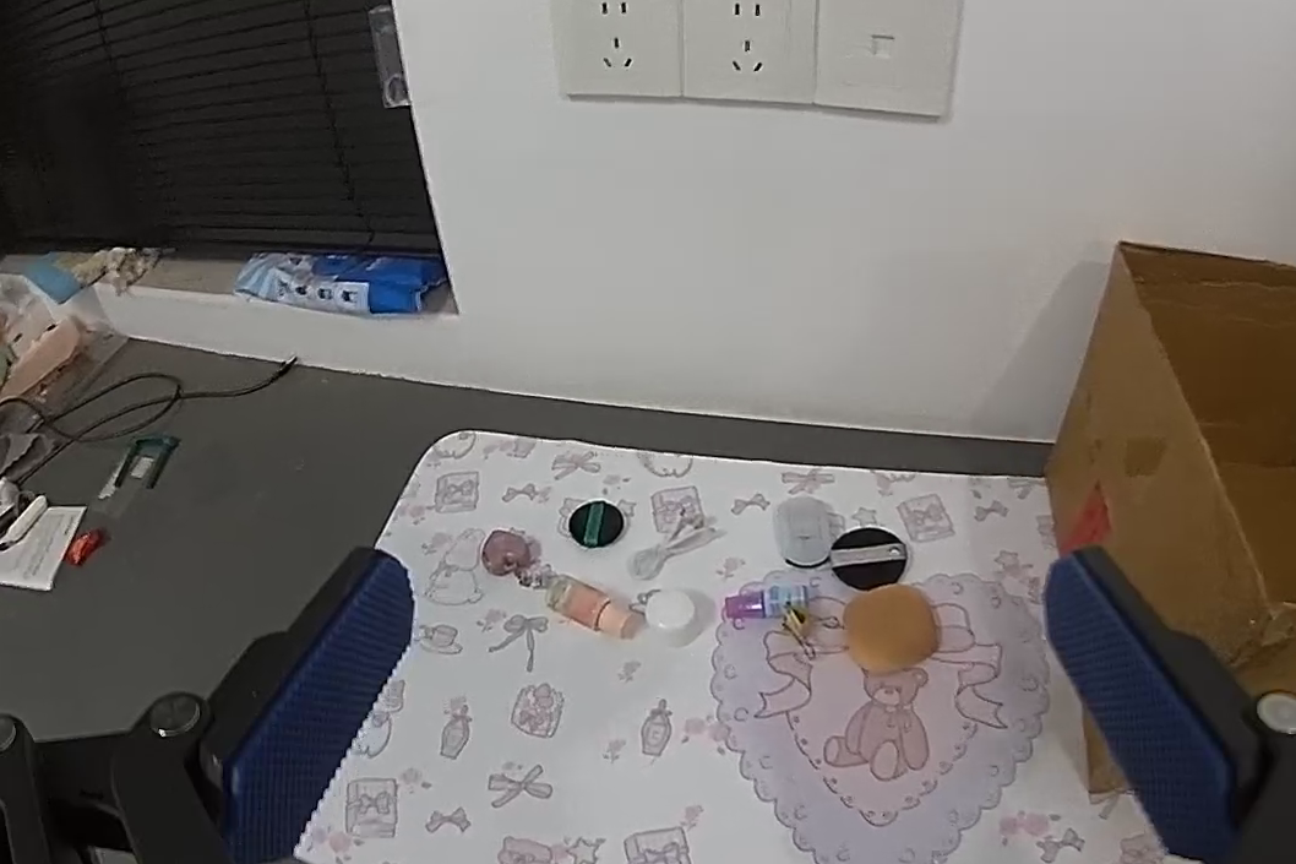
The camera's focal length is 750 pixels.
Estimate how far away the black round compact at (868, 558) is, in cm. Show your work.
Physical span ≈ 5.7 cm
Endpoints: (829, 558), (908, 558)
Span in pixels = 908 − 829 = 79 px
Distance = focal length × physical span ÷ span in pixels = 750 × 5.7 ÷ 79 = 54.1 cm
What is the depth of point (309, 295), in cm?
63.2
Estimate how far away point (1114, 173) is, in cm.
46.2
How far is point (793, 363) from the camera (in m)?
0.610
